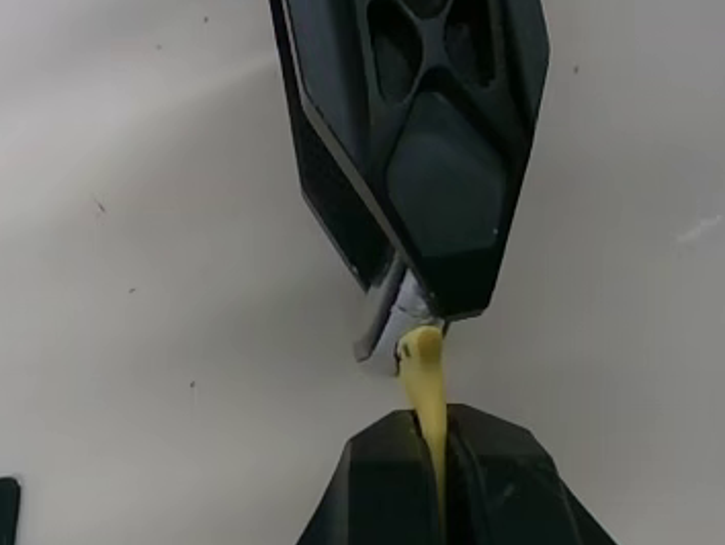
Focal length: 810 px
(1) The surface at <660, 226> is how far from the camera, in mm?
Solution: I'd say 152 millimetres.
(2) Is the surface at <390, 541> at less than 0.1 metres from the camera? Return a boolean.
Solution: true
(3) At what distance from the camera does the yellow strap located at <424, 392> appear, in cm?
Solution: I'd estimate 9.2 centimetres.
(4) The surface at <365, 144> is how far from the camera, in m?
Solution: That's 0.084 metres.
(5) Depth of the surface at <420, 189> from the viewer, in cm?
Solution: It's about 8.5 centimetres away.
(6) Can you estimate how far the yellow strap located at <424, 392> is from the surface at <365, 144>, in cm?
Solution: Around 2.9 centimetres.
